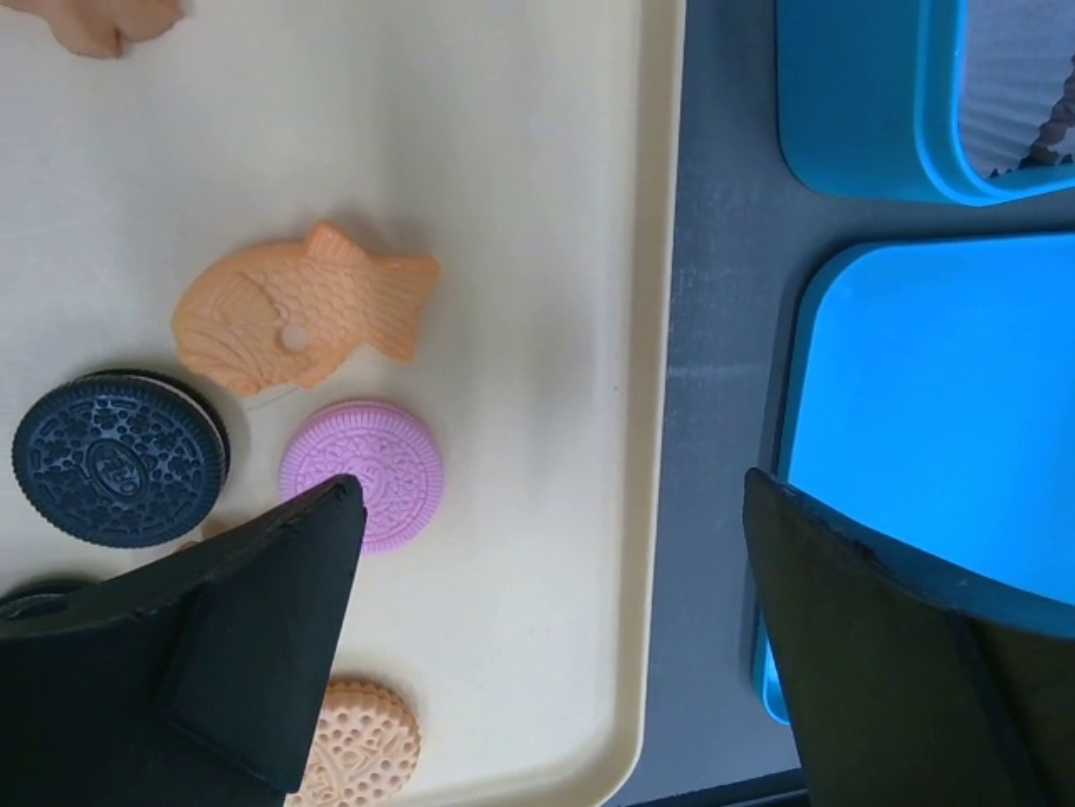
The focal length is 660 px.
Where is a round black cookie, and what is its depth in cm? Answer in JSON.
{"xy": [116, 456], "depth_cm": 15.7}
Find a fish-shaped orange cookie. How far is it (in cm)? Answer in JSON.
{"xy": [304, 311], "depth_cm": 15.4}
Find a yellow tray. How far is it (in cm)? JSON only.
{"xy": [504, 185], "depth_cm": 17.0}
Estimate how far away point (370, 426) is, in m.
0.177
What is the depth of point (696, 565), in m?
0.230
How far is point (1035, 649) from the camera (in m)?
0.058
